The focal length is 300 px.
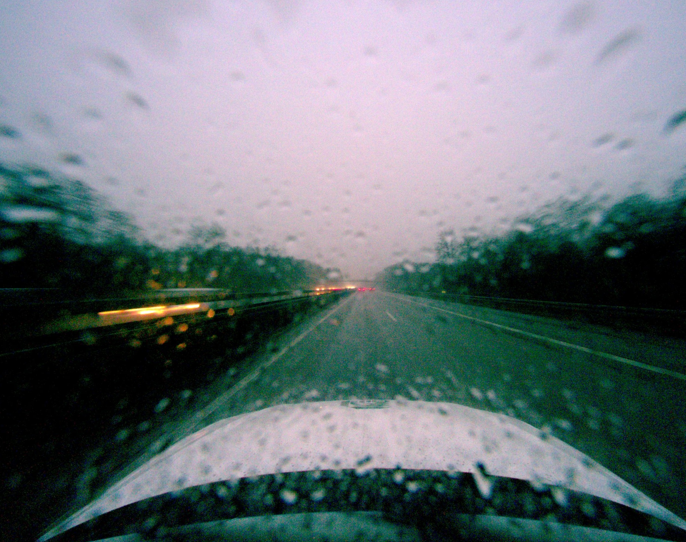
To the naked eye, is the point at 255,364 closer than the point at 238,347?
Yes

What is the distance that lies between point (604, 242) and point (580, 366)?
36.3 metres

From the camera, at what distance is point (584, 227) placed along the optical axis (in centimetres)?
3744

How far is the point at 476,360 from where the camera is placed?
5.94m

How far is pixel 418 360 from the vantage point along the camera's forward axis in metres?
6.01

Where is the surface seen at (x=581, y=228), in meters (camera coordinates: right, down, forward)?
(31.05, -5.40, 37.73)

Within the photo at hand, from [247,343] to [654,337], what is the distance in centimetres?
1150

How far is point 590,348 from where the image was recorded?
6.72 m

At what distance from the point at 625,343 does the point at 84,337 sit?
1176 centimetres

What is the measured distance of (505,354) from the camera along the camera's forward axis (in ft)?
20.8

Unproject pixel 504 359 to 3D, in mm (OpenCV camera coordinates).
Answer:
(3258, 1762, 5798)

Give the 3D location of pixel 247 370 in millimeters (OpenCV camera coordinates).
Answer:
(-1813, 1881, 5757)

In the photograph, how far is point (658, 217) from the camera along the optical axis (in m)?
30.3

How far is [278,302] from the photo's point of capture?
49.7 feet

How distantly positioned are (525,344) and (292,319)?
872 centimetres

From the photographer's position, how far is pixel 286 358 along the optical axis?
657 cm

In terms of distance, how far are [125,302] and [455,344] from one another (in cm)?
714

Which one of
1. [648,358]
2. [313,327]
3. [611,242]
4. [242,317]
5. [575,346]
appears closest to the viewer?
[648,358]

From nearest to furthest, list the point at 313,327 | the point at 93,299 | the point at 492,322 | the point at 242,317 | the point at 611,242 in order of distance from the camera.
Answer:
the point at 93,299, the point at 242,317, the point at 313,327, the point at 492,322, the point at 611,242

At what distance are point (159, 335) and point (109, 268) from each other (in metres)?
41.1

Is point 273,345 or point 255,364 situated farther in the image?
point 273,345

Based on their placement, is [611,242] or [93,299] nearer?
[93,299]

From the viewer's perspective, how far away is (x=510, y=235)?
4419cm
